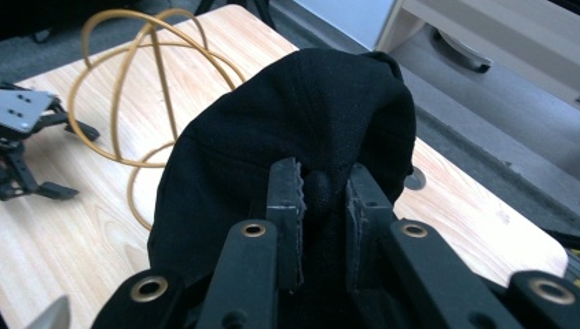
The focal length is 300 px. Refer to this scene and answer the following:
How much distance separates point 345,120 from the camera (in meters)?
0.11

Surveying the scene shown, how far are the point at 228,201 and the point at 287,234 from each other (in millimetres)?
73

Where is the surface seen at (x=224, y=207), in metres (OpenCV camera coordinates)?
(-0.033, 0.021, 0.149)

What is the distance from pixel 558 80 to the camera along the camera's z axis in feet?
3.65

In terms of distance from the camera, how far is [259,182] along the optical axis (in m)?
0.14

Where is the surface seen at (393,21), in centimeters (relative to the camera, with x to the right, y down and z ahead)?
(49.3, -68.1, 141.4)

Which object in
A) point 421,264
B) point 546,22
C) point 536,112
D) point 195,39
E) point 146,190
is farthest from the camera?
point 536,112

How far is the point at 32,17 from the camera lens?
120.3 centimetres

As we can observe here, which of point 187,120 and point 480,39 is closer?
point 187,120

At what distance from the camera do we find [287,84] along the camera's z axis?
0.14 meters

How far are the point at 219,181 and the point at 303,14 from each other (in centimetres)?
177.6

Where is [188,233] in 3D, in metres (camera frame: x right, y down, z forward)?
(-0.051, 0.035, 0.151)

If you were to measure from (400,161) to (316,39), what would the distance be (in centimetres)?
166.1

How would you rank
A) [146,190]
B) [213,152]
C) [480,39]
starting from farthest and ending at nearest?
[480,39], [146,190], [213,152]

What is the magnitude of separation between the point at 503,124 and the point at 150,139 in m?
1.68

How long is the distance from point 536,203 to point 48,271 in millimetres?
1625

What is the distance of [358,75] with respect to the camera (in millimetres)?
128

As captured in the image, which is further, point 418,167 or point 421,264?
point 418,167

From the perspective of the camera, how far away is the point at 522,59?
1155mm

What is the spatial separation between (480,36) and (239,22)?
1067 mm

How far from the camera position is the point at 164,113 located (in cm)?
48.8

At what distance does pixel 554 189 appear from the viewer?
1.33m

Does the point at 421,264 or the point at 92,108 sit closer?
the point at 421,264
